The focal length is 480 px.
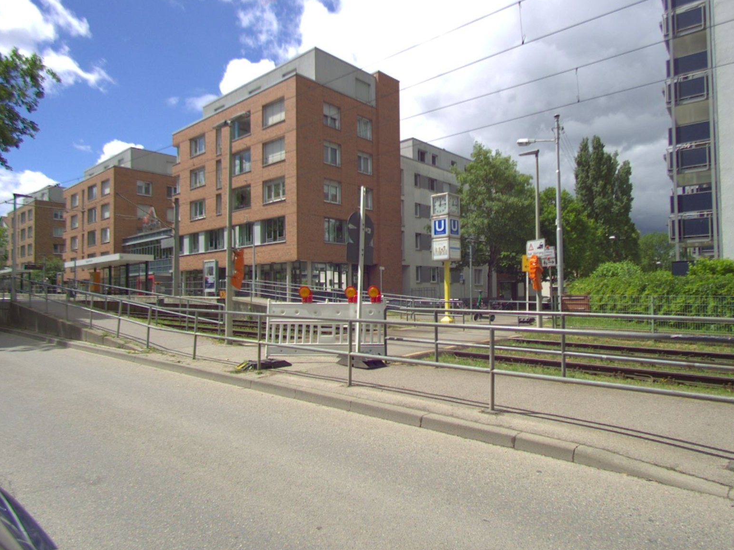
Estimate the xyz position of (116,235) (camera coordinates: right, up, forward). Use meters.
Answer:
(-28.45, 4.42, 55.91)

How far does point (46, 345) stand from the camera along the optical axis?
12.8m

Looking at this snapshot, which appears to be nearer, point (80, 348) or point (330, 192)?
point (80, 348)

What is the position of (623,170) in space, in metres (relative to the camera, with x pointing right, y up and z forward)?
(40.73, 16.16, 73.69)

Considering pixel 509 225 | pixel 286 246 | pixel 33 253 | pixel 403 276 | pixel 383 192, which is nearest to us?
pixel 286 246

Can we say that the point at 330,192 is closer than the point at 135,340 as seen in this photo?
No

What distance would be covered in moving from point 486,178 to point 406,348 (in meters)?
30.6

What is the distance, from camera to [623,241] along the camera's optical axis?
73.2 m

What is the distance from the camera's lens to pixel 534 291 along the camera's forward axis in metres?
62.7

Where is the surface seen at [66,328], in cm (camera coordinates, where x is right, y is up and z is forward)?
(-827, -142, 1358)

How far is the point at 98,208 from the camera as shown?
58853mm

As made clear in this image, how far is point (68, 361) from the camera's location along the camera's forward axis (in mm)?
9897

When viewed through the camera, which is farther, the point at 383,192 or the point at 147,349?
the point at 383,192

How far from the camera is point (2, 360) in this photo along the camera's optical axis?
10.2 m

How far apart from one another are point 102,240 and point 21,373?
5642 cm

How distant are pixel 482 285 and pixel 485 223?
18586 mm

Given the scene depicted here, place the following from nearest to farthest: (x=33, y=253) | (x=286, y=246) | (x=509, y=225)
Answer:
(x=286, y=246) < (x=509, y=225) < (x=33, y=253)

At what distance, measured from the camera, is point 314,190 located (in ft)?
112

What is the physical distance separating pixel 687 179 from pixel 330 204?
73.5 feet

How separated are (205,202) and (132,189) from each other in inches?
842

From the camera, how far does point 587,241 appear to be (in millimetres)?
51189

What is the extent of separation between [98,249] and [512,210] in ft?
161

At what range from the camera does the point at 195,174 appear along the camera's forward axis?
142 ft
